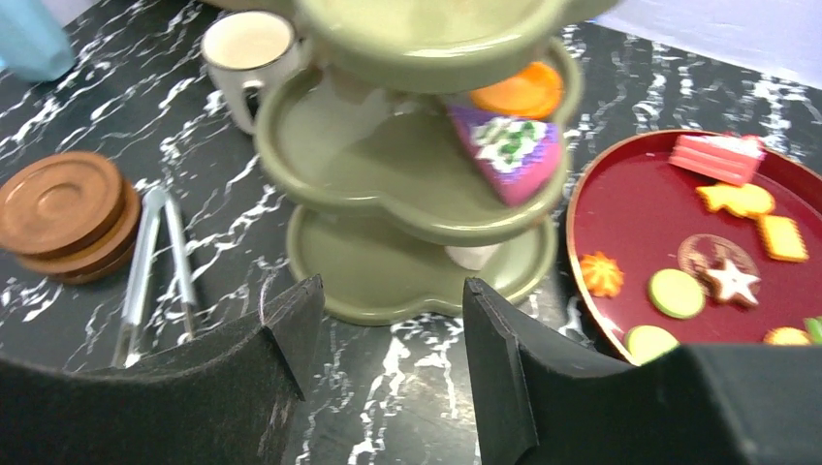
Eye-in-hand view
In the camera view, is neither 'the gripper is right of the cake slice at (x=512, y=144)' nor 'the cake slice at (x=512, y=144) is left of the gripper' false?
No.

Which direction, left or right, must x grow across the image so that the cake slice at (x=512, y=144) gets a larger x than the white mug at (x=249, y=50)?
Right.

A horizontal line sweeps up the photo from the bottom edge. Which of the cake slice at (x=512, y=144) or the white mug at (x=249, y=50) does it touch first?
The cake slice.

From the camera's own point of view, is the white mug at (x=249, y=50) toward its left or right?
Left.

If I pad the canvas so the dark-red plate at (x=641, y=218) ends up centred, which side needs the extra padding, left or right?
Right.

